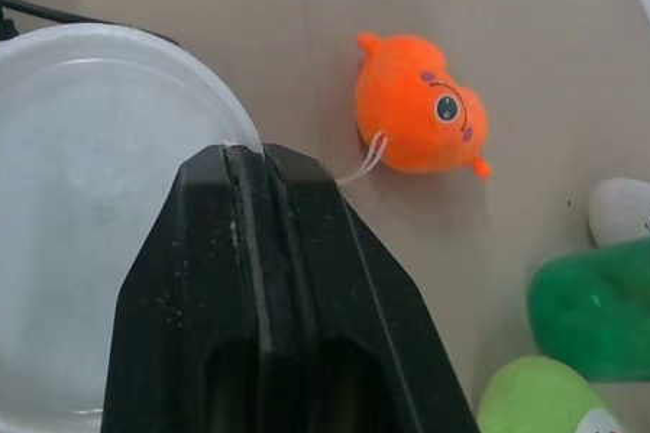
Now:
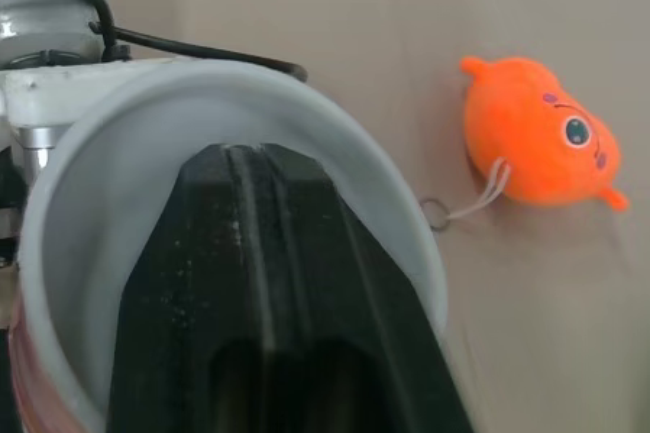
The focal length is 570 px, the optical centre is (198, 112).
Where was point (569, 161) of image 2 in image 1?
[439, 135]
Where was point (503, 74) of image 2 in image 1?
[391, 51]
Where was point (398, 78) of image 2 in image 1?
[297, 51]
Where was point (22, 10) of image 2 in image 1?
out of view
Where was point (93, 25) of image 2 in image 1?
out of view
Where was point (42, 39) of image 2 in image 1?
out of view
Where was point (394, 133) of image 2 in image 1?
[288, 105]
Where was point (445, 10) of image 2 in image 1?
out of view
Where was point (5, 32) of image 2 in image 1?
out of view
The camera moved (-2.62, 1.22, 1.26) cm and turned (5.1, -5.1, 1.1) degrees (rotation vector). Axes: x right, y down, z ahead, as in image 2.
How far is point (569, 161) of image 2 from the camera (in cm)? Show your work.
Match in image 1: (439, 135)
Lens distortion: small
Corrected for the turn = (439, 135) rotated by (-5.1, 5.1, -1.1) degrees = (504, 183)
Disparity in x = 504 - 569 = -65 px
Pixels from centre = 504 - 198 = 306 px
Depth = (focal length · move right - pixels from centre · move ahead) / disparity = (570 · (-2.62) - 306 · 1.26) / (-65) = (-1493.4 - 385.56) / (-65) = -1878.96 / (-65) = 28.9 cm
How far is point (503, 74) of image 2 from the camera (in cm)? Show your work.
Match in image 1: (391, 51)
Lens distortion: small
Corrected for the turn = (391, 51) rotated by (-5.1, 5.1, -1.1) degrees = (447, 96)
Disparity in x = 447 - 503 = -56 px
Pixels from centre = 447 - 198 = 249 px
Depth = (focal length · move right - pixels from centre · move ahead) / disparity = (570 · (-2.62) - 249 · 1.26) / (-56) = (-1493.4 - 313.74) / (-56) = -1807.14 / (-56) = 32.3 cm
